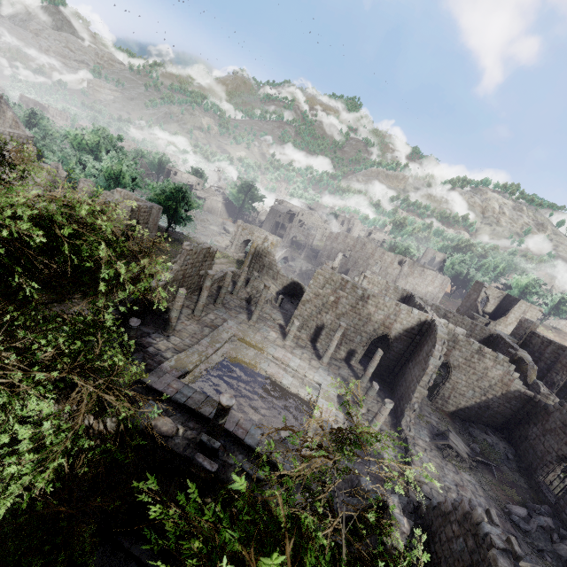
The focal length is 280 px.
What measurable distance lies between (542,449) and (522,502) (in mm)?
4494

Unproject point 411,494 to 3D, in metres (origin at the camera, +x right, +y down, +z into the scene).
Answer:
(6.56, 10.82, 14.52)

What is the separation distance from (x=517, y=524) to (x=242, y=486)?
2261 cm

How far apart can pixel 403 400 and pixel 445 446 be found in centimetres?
399

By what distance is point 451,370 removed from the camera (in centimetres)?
2370

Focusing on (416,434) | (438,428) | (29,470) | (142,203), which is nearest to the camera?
(29,470)

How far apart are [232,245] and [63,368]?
43609mm

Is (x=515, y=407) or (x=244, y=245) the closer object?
(x=515, y=407)

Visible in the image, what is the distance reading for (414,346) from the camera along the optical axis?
78.4 ft

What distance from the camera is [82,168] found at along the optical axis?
43125 mm

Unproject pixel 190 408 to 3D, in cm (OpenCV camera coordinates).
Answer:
(-448, 607, 1372)

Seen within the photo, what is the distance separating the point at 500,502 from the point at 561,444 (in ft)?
20.4

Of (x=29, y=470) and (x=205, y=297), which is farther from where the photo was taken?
(x=205, y=297)

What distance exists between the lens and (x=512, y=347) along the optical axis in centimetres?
2742

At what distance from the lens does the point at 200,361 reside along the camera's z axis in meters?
17.3

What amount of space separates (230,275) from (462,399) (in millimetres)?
22306

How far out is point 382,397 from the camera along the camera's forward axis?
22594 mm

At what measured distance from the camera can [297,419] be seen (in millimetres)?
16781

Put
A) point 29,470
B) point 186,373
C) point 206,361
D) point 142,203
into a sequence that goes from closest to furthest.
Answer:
point 29,470 → point 186,373 → point 206,361 → point 142,203

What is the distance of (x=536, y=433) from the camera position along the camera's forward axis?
2077 cm

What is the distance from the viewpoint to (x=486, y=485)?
17.8 metres

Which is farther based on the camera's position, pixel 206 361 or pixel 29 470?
pixel 206 361

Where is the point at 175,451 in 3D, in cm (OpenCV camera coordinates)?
(-268, 418, 706)
